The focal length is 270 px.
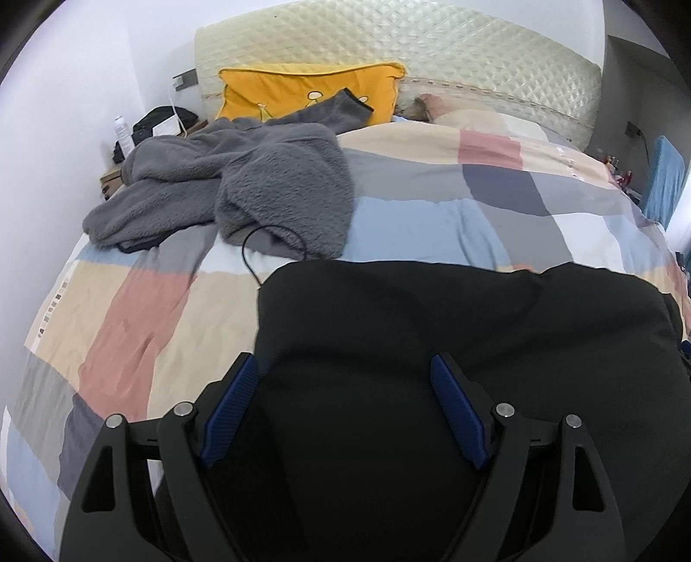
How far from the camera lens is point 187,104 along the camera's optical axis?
0.892 meters

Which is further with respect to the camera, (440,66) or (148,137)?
(148,137)

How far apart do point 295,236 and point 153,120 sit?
1.214m

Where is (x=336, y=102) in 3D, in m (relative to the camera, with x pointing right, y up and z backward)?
(-0.019, 0.510, -0.618)

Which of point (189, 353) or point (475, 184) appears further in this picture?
point (475, 184)

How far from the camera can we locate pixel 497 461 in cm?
5.0

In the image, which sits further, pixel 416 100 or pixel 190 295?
pixel 416 100

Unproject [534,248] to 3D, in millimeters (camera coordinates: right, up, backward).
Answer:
(299, 57, -335)

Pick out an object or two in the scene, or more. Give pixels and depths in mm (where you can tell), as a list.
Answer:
- patchwork duvet (431,190): 430 mm
- black garment (453,346)

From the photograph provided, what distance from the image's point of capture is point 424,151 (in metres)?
0.503

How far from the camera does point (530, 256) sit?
32.5 centimetres

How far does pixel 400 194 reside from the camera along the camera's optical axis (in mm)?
422

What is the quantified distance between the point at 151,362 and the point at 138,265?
0.698 ft

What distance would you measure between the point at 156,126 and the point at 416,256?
48.99 inches

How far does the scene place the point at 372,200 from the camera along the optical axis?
413mm

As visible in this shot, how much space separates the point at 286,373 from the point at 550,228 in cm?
49.5

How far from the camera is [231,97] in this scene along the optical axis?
2.270 feet

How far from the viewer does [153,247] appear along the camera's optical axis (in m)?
0.385
